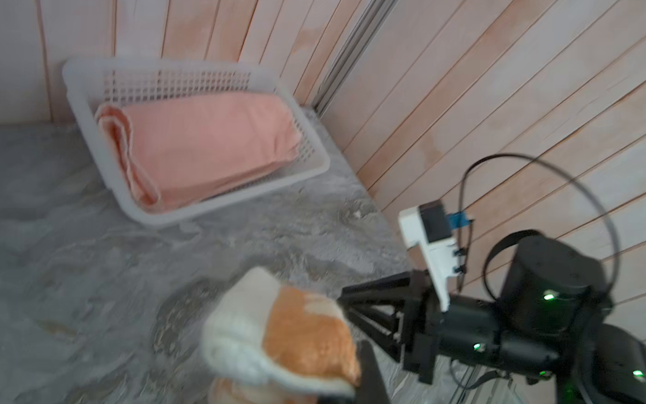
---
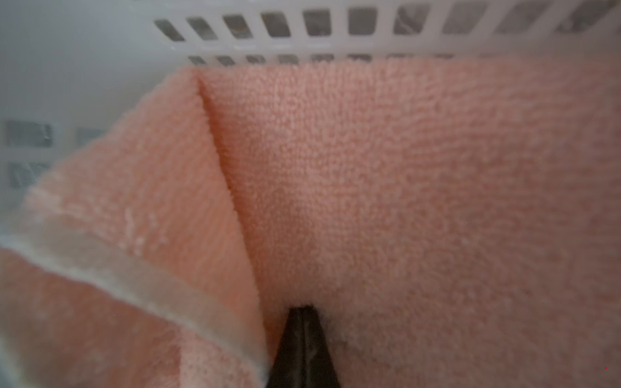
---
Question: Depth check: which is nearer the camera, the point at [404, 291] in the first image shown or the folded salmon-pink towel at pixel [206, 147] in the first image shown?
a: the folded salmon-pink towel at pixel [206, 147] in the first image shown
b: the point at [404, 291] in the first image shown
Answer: b: the point at [404, 291] in the first image shown

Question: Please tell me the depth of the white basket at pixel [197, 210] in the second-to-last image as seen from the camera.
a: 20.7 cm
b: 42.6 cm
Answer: b: 42.6 cm

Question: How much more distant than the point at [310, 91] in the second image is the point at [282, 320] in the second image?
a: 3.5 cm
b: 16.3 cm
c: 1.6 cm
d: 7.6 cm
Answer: a: 3.5 cm

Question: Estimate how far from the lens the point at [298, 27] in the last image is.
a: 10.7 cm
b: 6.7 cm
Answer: b: 6.7 cm

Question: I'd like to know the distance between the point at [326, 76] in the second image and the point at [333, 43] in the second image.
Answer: 1.2 cm

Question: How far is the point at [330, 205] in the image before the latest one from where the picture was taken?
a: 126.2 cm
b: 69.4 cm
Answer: b: 69.4 cm

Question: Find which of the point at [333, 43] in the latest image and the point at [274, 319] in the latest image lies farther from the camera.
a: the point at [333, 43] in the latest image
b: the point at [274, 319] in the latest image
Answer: b: the point at [274, 319] in the latest image

